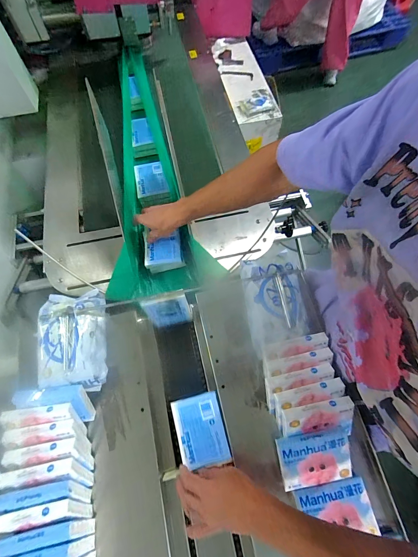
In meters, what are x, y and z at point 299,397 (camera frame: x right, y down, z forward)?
(0.153, 0.201, 0.471)

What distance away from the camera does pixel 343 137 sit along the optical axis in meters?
0.313

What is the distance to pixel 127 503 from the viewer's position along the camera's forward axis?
0.565m

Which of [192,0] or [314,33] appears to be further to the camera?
[314,33]

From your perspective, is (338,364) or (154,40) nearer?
(338,364)

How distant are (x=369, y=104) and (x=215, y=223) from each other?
1.600 ft

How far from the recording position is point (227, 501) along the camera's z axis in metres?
0.406

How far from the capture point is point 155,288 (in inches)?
26.58

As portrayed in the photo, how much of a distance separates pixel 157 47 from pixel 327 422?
1258 mm

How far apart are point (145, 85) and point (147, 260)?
71.2cm

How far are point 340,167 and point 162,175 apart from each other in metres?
0.550

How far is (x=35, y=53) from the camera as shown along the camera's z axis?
1.088 metres

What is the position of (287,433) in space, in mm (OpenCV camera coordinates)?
(134, 262, 474)

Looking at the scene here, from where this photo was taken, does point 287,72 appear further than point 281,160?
Yes

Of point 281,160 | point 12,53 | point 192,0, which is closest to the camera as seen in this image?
point 281,160

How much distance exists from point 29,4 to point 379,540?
1.484m

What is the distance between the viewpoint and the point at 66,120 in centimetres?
107.7

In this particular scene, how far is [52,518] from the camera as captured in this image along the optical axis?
41.9 centimetres

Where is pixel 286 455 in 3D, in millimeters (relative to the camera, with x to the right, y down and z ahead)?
(127, 289, 457)

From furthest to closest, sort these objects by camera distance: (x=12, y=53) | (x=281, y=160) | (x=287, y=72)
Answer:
(x=287, y=72) > (x=12, y=53) > (x=281, y=160)

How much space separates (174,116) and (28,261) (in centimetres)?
69.4

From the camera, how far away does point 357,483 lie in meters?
0.465

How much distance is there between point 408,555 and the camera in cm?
31.2
